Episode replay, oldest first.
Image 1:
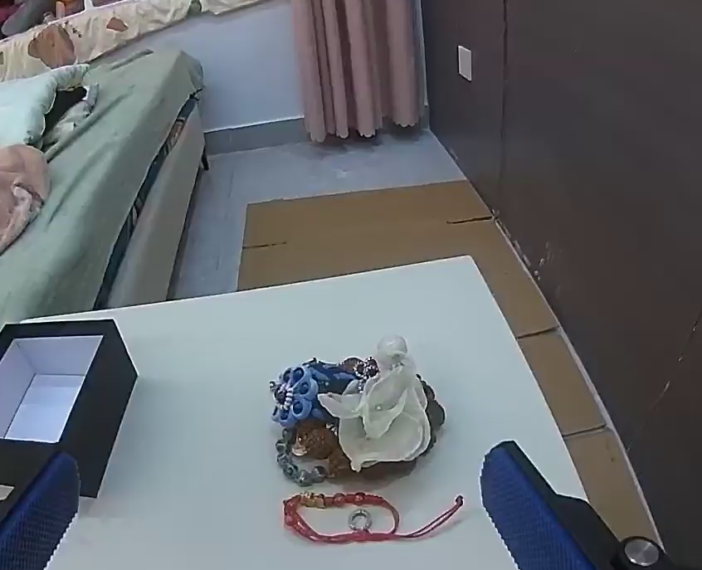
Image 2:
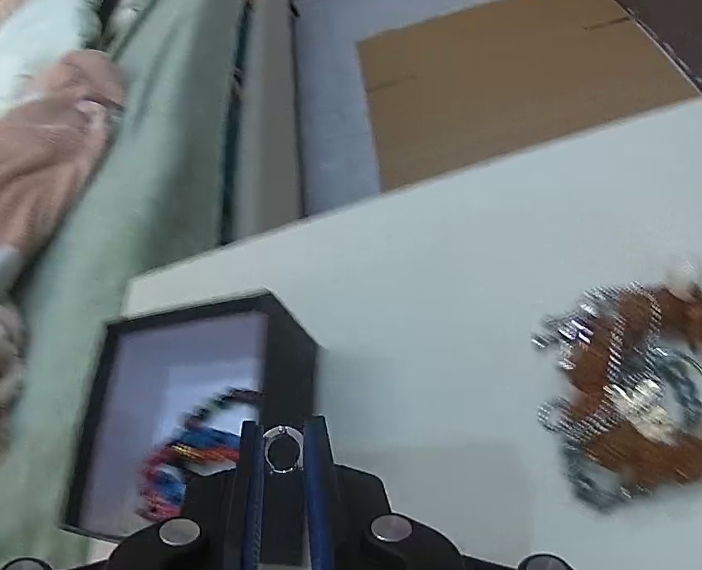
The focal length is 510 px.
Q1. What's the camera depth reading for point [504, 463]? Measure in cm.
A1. 20.3 cm

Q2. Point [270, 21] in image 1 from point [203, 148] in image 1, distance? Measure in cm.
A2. 50.7 cm

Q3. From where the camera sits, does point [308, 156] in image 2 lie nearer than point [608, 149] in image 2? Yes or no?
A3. no

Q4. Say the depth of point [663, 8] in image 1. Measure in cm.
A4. 51.0 cm

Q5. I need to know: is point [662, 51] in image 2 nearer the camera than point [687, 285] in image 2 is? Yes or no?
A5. no

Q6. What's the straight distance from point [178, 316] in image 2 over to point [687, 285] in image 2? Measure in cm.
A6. 23.7 cm

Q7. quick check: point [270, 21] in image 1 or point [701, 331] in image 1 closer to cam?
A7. point [701, 331] in image 1

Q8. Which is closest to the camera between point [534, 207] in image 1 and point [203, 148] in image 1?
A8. point [534, 207] in image 1

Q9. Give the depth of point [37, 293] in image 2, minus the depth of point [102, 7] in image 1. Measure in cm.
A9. -108.2 cm

